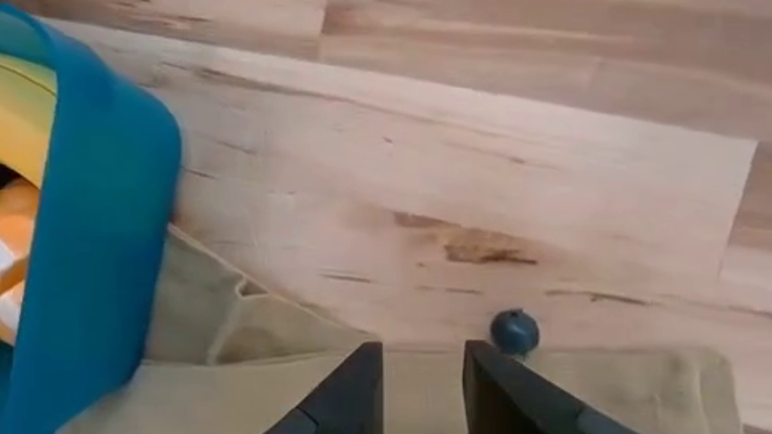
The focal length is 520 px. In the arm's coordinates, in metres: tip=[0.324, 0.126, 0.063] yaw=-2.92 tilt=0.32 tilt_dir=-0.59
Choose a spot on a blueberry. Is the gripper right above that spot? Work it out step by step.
Blueberry: at (514, 326)
Where the gripper would land: (458, 301)
Offset right in the picture ≈ 0.018 m
Offset up in the picture ≈ -0.005 m
Picture right, in the arm's axes = (cos(yaw), sin(yaw)) = (cos(-2.92), sin(-2.92)) = (-0.976, -0.220)
Picture up, in the arm's axes = (-sin(yaw), cos(yaw)) = (0.220, -0.976)
Move = offset right × picture right + offset up × picture up = 0.018 × (-0.976, -0.220) + (-0.005) × (0.220, -0.976) = (-0.019, 0.001) m
Goal = tip + move = (0.324, 0.126) + (-0.019, 0.001) = (0.305, 0.127) m
Length of the move = √((-0.019)² + 0.001²) = 0.019 m
Lined up (within 0.02 m)? 0.019 < 0.02, so yes
